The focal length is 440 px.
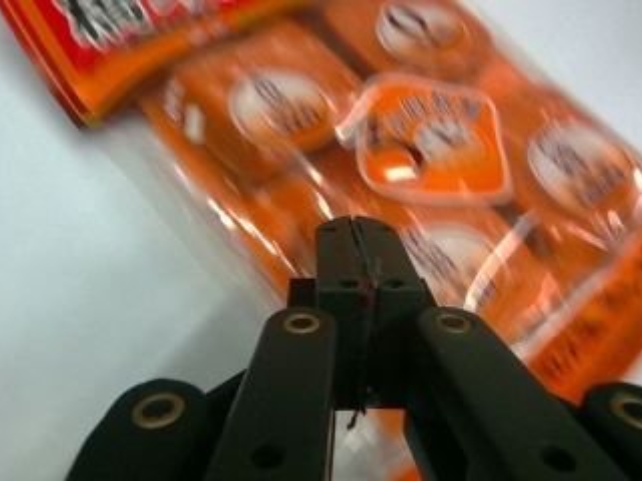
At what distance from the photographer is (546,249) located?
15.8 centimetres

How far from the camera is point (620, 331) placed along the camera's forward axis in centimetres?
15.0

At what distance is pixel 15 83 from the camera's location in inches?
6.45

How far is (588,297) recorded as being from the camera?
6.08 inches

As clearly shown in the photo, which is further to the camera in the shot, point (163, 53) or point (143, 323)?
point (163, 53)

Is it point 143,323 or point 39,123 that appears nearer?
point 143,323

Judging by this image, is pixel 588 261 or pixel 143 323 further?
pixel 588 261

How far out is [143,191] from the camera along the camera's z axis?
0.494 ft

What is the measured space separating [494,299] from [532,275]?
0.023 meters

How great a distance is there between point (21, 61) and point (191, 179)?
9.1 centimetres

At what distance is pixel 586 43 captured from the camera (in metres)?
0.216

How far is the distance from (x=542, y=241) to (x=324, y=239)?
0.100 m

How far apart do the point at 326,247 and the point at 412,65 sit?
111 mm

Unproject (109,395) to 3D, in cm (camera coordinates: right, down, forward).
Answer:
(-6.0, 4.4, 12.2)

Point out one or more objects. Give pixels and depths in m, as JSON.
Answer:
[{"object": "orange snack bag", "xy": [428, 151], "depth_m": 0.158}]

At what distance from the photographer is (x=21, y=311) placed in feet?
0.422

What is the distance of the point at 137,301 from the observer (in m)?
0.135

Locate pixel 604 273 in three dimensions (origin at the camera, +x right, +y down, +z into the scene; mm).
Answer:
(103, 12, 160)
